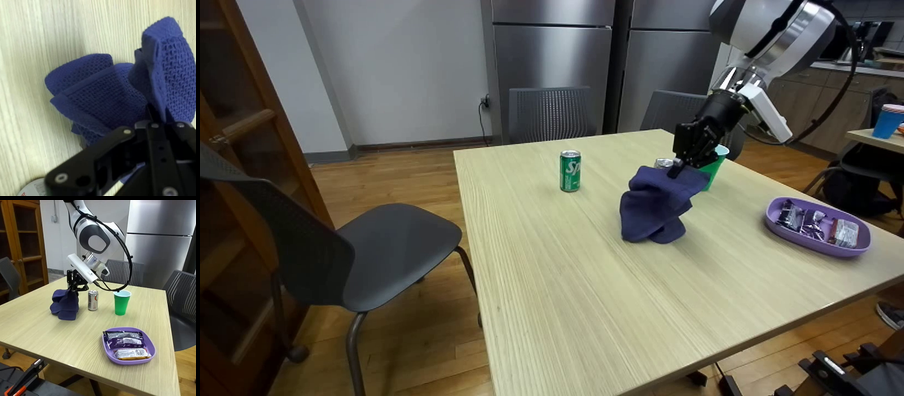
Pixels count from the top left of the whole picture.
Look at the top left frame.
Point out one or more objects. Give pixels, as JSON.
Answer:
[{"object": "bunched cloth", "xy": [110, 101]}]

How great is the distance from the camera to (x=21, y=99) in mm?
235

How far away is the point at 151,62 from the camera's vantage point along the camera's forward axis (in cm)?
14.0

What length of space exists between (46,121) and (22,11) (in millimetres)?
128

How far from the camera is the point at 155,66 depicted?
0.460ft

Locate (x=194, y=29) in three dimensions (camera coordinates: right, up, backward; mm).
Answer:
(198, 142, -388)

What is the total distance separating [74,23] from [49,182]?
211 millimetres

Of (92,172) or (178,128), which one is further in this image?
(178,128)

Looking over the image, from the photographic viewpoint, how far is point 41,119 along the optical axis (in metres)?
0.250

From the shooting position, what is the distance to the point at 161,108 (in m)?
0.139

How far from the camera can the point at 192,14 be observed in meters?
0.377

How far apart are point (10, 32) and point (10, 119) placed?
0.093 meters

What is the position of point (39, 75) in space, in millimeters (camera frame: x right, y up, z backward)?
(-67, 27, -241)

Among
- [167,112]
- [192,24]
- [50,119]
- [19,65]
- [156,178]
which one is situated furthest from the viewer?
[192,24]

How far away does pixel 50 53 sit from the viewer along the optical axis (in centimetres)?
24.3

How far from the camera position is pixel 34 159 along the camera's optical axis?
0.253 meters

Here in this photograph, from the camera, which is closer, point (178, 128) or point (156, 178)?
point (156, 178)

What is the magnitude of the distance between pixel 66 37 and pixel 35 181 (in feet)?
0.585
